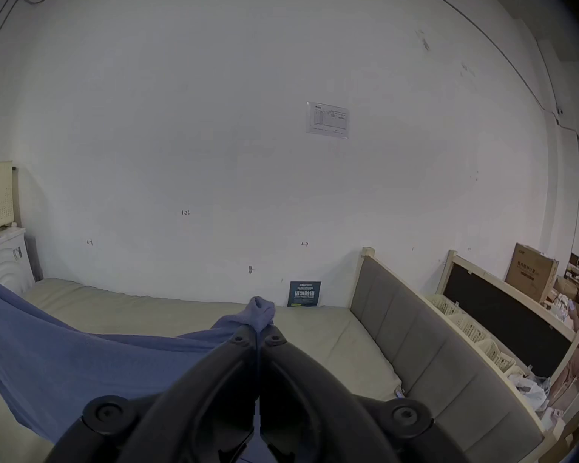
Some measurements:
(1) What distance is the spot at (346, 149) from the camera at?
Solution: Looks like 0.966 metres.
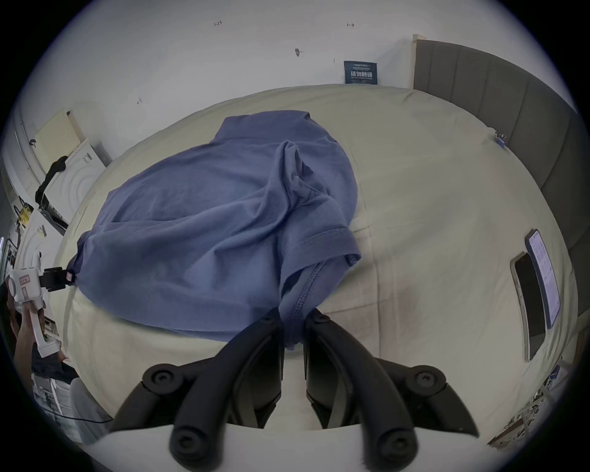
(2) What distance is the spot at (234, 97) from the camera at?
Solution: Looks like 0.683 metres.
